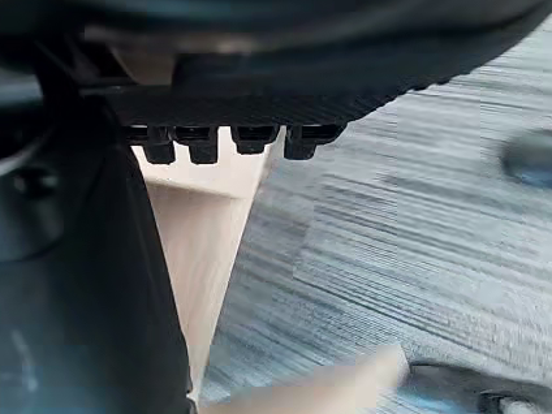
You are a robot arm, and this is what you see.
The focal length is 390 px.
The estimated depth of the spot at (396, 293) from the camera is 0.584 m.
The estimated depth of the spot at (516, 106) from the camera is 0.541 m.
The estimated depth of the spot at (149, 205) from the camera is 0.070 m.
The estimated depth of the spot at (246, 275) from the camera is 0.703 m.
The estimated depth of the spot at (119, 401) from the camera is 0.061 m.
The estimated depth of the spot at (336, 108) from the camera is 0.080 m.
